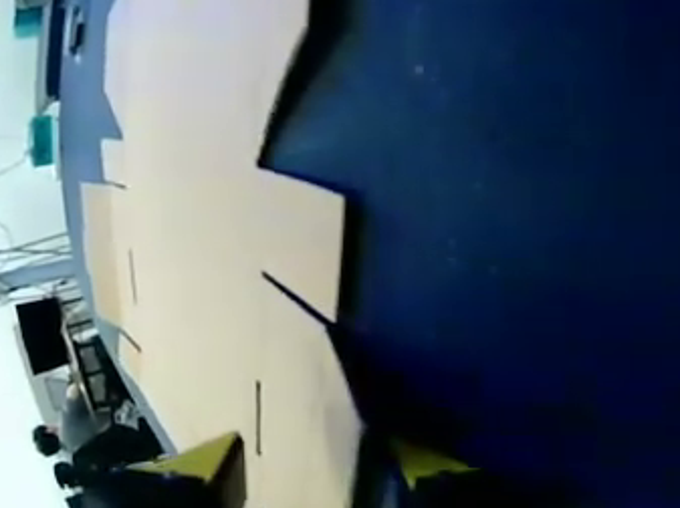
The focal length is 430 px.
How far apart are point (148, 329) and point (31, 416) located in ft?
11.94

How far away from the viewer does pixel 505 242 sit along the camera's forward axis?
0.08 meters

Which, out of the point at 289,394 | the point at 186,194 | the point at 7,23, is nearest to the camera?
the point at 289,394

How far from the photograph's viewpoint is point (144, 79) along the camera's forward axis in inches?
9.00

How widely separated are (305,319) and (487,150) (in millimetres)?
79

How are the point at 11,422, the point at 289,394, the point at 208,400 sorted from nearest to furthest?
the point at 289,394, the point at 208,400, the point at 11,422

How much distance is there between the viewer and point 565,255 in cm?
7.2

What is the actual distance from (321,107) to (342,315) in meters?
0.06

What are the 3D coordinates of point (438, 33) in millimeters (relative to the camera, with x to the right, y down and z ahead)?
(23, -49, 83)

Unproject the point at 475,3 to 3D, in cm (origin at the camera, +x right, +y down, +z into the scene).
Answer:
(2.9, -5.3, 7.5)

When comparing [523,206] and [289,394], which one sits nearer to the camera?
[523,206]

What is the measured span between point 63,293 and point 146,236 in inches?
85.79

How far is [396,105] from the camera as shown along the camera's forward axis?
96 mm

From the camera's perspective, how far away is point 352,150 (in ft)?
0.36

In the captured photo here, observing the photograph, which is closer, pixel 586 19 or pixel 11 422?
pixel 586 19

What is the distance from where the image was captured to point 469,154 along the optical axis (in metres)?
0.09

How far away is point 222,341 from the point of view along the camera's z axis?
18.9 cm

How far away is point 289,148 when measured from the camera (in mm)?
130

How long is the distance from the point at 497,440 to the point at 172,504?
72 millimetres

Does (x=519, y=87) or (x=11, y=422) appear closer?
(x=519, y=87)

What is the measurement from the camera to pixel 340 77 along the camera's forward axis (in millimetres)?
108

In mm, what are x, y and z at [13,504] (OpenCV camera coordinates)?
(-3039, 2353, 2546)

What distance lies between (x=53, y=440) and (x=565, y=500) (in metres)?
3.25
